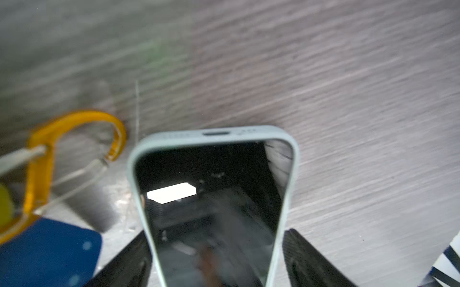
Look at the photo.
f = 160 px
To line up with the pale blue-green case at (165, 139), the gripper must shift left.
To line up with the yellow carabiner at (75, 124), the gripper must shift left.
